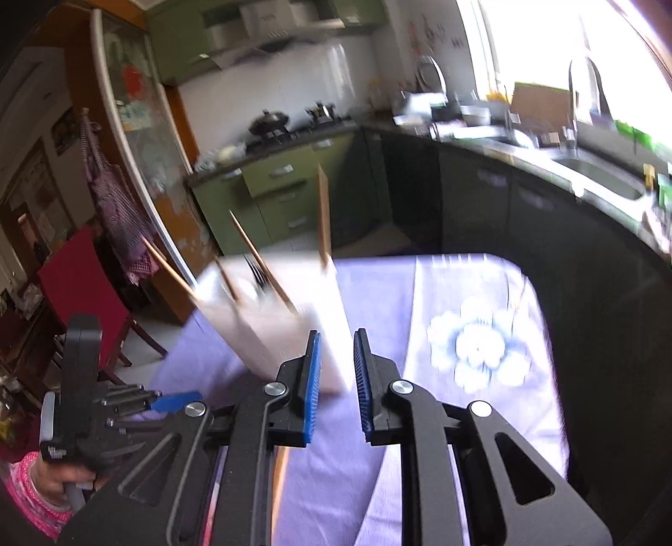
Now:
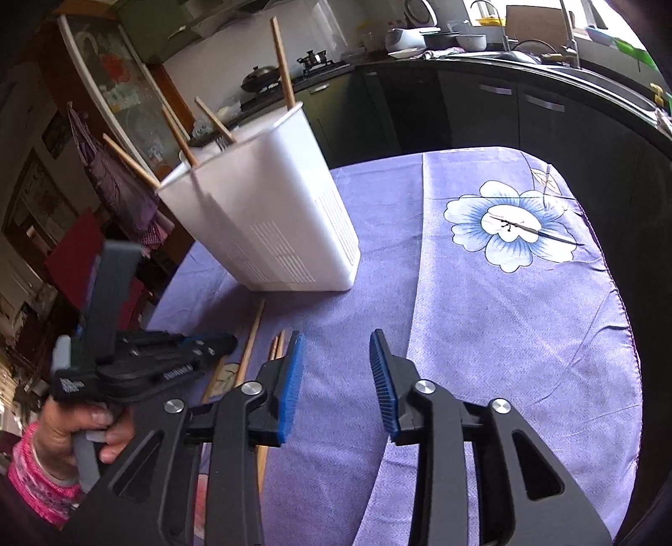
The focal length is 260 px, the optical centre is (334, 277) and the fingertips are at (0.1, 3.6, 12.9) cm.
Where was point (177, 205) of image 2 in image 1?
[213, 318]
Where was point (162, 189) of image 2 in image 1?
[203, 307]
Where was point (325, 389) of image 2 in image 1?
[326, 467]
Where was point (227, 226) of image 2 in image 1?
[257, 344]
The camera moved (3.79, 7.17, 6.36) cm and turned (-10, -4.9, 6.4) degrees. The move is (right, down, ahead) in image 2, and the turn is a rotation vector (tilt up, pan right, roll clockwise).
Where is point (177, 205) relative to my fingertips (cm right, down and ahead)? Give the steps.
Same point in image 1: (213, 318)
Lens distortion: too large to triangulate
Depth: about 18.8 cm
Right of the camera: about -13.5 cm
Down from the camera: about -6.2 cm
From the fingertips = (right, down, depth) - fingertips = (-13.5, -6.2, 18.8) - (0.1, 3.6, 12.9) = (-13.6, -9.8, 5.9) cm
Would closing now pinch that exact spot? no
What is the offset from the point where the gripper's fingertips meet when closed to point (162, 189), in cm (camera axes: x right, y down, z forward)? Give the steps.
Same point in image 1: (203, 307)
Lens distortion: too large to triangulate
Depth: about 17.3 cm
Right of the camera: about -14.4 cm
Down from the camera: about -7.4 cm
From the fingertips = (right, down, depth) - fingertips = (-14.4, -7.4, 17.3) - (0.1, 3.6, 12.9) = (-14.5, -11.0, 4.4) cm
Would closing now pinch that exact spot? no
